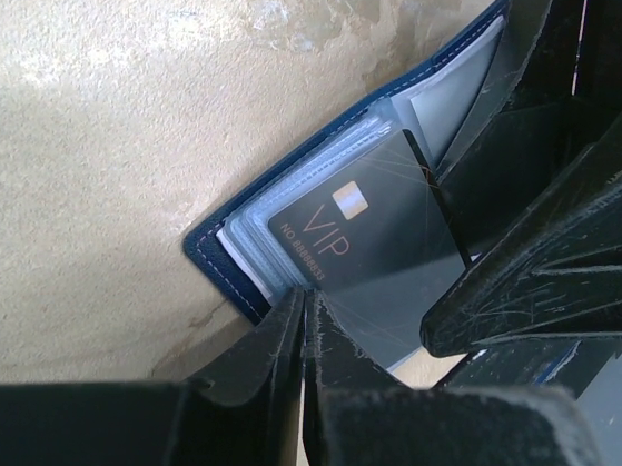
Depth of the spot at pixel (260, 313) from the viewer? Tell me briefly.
Roughly 148 mm from the viewpoint.

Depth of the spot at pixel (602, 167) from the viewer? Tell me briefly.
Roughly 100 mm from the viewpoint.

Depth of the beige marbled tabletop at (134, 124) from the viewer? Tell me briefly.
Roughly 120 mm from the viewpoint.

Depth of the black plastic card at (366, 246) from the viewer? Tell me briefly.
Roughly 148 mm from the viewpoint.

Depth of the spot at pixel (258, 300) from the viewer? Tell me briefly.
Roughly 146 mm from the viewpoint.

